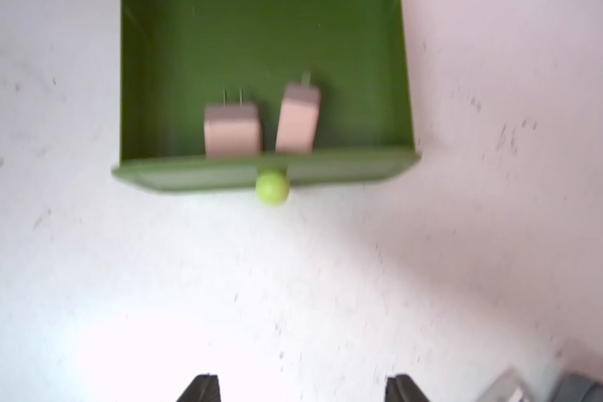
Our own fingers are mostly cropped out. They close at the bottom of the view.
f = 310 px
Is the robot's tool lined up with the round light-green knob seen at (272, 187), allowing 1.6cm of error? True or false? false
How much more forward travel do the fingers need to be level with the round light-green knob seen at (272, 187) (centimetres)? 13cm
